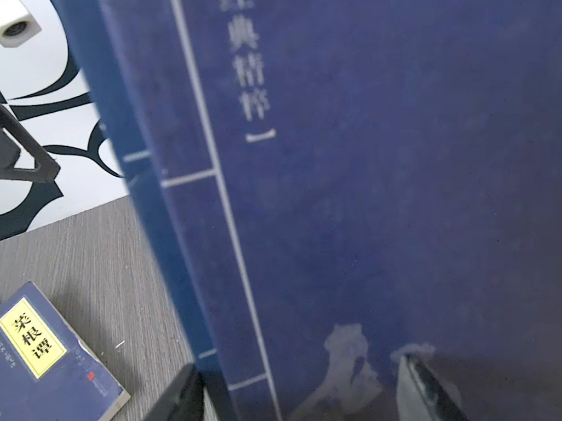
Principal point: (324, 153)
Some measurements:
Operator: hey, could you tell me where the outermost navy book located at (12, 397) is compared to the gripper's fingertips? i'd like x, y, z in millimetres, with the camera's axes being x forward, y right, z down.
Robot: (247, -270, 151)
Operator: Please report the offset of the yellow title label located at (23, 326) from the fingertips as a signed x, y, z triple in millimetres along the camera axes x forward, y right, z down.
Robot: (291, -293, 108)
